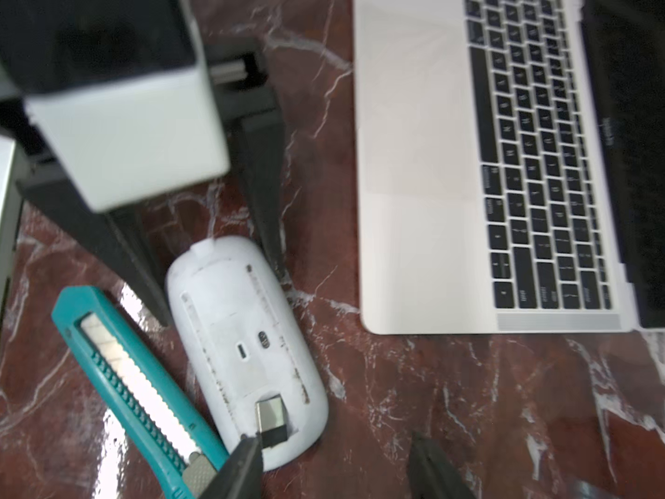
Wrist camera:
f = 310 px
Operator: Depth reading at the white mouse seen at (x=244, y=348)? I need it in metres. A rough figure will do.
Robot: Around 0.15 metres
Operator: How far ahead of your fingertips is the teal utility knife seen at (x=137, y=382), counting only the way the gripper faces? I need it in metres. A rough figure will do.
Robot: Around 0.06 metres
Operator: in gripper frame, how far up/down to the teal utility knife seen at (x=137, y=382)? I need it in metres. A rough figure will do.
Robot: Down by 0.03 metres
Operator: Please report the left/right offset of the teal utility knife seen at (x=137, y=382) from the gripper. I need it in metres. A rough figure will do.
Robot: Left by 0.10 metres
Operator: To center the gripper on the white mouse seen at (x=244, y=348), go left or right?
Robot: Left
